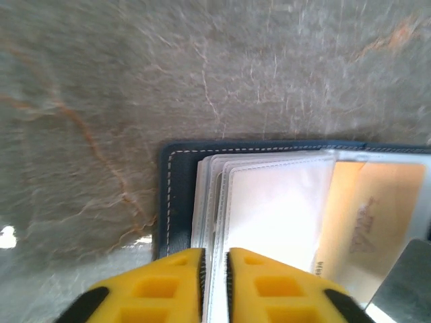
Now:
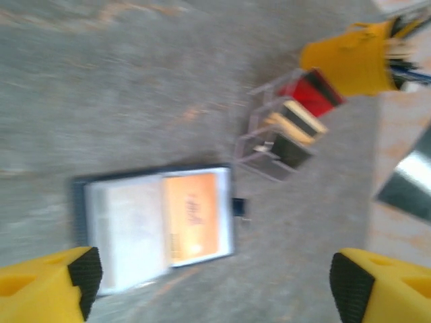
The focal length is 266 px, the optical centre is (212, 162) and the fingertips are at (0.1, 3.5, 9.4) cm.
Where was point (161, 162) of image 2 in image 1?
[328, 128]
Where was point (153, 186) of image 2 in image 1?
[314, 176]
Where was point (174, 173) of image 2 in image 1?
[353, 156]
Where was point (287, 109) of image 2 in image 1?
out of view
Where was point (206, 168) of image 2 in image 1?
[410, 153]
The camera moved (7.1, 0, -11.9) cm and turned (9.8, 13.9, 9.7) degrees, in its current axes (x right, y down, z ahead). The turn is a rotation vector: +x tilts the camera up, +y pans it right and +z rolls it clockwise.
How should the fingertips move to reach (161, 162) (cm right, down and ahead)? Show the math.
Match in image 1: (328, 128)
Lens distortion: small
Corrected for the turn = (328, 128) rotated by (-9.8, -13.9, -9.7) degrees = (254, 162)
Disparity in x = 254 - 161 = 93 px
Pixels from centre = 254 - 212 = 42 px
Depth = (focal length * move right - pixels from centre * move ahead) / disparity = (266 * 7.1 - 42 * (-11.9)) / 93 = (1888.6 - (-499.8)) / 93 = 2388.4 / 93 = 25.7 cm
Right of the camera = (x - centre x) * depth / focal length = (161 - 212) * 25.7 / 266 = -4.9 cm
Down from the camera = (y - centre y) * depth / focal length = (162 - 162) * 25.7 / 266 = 0.0 cm
From the fingertips = (right, down, depth) - fingertips = (-4.9, 0.0, 25.7) - (0.1, 3.5, 9.4) = (-5.0, -3.5, 16.3) cm
Between the fingers? no
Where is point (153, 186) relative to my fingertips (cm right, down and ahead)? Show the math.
Match in image 1: (314, 176)
Lens distortion: small
Corrected for the turn = (314, 176) rotated by (-9.8, -13.9, -9.7) degrees = (251, 209)
Disparity in x = 251 - 153 = 98 px
Pixels from centre = 251 - 212 = 39 px
Depth = (focal length * move right - pixels from centre * move ahead) / disparity = (266 * 7.1 - 39 * (-11.9)) / 98 = (1888.6 - (-464.1)) / 98 = 2352.7 / 98 = 24.0 cm
Right of the camera = (x - centre x) * depth / focal length = (153 - 212) * 24.0 / 266 = -5.3 cm
Down from the camera = (y - centre y) * depth / focal length = (186 - 162) * 24.0 / 266 = 2.2 cm
From the fingertips = (right, down, depth) - fingertips = (-5.3, 2.2, 24.0) - (0.1, 3.5, 9.4) = (-5.4, -1.3, 14.6) cm
Between the fingers? no
